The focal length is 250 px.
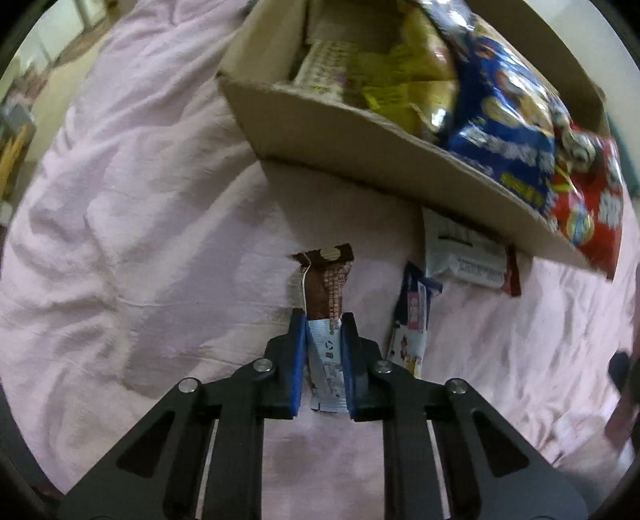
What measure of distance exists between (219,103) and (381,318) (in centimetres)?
17.2

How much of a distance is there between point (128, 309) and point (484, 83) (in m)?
0.206

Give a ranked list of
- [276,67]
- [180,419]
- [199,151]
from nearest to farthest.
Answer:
[180,419] < [276,67] < [199,151]

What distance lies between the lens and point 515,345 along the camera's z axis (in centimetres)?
15.0

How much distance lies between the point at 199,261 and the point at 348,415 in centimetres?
11.3

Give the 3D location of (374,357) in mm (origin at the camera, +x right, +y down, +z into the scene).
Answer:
(20, 37, 85)

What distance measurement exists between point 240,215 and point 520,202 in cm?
12.8

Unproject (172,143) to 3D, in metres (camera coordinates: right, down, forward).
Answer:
(-0.089, -0.067, 0.116)

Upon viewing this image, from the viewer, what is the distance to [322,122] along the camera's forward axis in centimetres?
6.7

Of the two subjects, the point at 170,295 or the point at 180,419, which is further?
the point at 170,295

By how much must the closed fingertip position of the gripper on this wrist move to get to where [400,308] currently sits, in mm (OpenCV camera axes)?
(45, -6, 2)

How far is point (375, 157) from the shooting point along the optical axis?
8.6cm

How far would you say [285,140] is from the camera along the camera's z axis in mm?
94

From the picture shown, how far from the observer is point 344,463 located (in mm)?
106

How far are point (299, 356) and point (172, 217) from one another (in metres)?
0.093

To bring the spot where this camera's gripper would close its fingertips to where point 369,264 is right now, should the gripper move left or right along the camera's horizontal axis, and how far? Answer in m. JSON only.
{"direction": "right", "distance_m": 0.027}

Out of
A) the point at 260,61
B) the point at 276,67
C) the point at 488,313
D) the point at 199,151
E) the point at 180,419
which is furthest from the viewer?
the point at 488,313

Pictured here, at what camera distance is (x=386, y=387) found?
69mm

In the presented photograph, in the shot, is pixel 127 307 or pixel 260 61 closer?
pixel 260 61

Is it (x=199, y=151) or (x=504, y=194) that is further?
(x=199, y=151)

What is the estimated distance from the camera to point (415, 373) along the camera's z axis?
123mm

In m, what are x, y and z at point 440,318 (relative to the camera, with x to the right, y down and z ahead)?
(0.075, 0.039, 0.138)

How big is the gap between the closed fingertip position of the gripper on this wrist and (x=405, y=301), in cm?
4.9

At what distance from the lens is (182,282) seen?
0.349 ft

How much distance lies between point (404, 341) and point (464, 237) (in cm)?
7.6

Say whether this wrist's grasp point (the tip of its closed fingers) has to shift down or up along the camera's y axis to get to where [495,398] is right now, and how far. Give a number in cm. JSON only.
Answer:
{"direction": "down", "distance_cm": 7.8}

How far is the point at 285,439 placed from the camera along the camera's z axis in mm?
104
